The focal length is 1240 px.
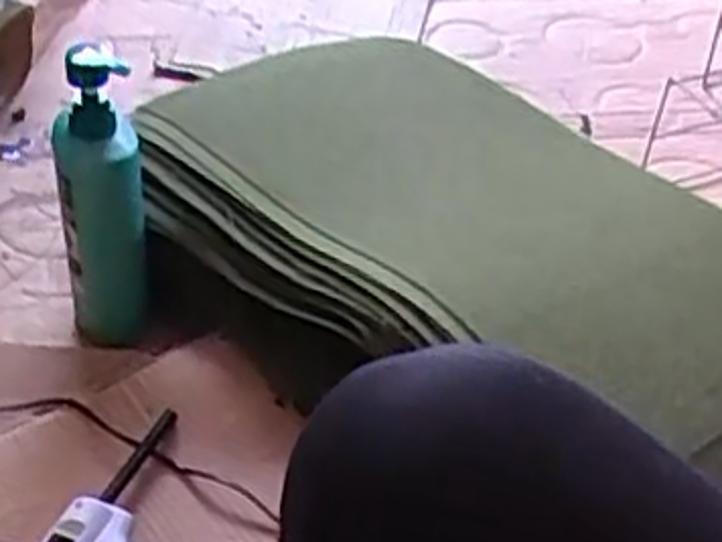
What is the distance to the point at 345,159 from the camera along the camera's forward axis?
39.97 inches

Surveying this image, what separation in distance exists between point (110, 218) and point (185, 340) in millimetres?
130

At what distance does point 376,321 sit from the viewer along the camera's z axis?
901 millimetres

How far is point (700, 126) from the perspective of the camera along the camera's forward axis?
1.30 m

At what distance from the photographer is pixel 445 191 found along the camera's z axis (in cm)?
96.5

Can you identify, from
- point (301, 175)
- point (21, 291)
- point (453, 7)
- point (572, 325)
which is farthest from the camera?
point (453, 7)

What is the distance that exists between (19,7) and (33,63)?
0.06m

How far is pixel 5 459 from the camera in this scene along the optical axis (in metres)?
0.92

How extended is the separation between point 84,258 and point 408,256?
274 millimetres

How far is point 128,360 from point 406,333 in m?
0.24

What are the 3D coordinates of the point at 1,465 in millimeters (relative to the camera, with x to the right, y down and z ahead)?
(-271, 146, 918)

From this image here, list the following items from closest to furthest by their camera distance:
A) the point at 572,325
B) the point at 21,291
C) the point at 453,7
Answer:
the point at 572,325 → the point at 21,291 → the point at 453,7

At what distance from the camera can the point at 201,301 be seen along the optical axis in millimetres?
1021

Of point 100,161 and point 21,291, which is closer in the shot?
point 100,161

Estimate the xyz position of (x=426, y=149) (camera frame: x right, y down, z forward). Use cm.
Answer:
(5.3, -9.8, 101.3)

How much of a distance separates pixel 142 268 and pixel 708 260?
45.3 centimetres

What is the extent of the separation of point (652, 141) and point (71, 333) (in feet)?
2.08

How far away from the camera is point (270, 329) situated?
96.5 centimetres

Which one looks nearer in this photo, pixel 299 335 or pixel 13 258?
pixel 299 335

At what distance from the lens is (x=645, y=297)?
3.017 ft

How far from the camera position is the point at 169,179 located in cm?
103.2

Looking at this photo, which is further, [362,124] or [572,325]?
[362,124]

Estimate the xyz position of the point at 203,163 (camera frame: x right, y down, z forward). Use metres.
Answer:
(-0.130, -0.088, 1.027)
